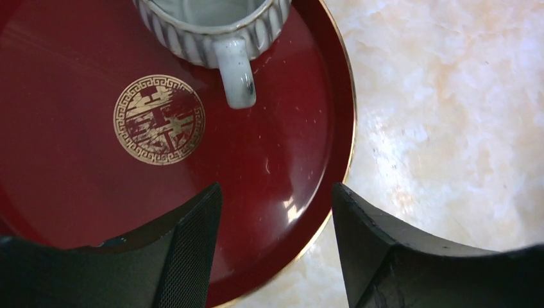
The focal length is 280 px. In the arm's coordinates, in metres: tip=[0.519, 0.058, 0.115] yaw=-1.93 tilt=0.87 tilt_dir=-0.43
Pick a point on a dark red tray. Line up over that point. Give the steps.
Dark red tray: at (77, 185)
Where the gripper would land: (269, 177)
Offset right in the picture ≈ -0.152 m
Offset up in the picture ≈ -0.006 m
Picture right, in the arm's axes = (cos(yaw), sin(yaw)) = (cos(-1.93), sin(-1.93)) = (-0.352, -0.936)
Picture up, in the arm's axes = (-sin(yaw), cos(yaw)) = (0.936, -0.352)
Move = offset right × picture right + offset up × picture up = -0.152 × (-0.352, -0.936) + (-0.006) × (0.936, -0.352) = (0.048, 0.144) m
Target = tip + move = (0.519, 0.058) + (0.048, 0.144) = (0.567, 0.202) m
Distance to move = √(0.048² + 0.144²) = 0.152 m
Lined up already (within 0.02 m)? 0.152 ≥ 0.02, so no
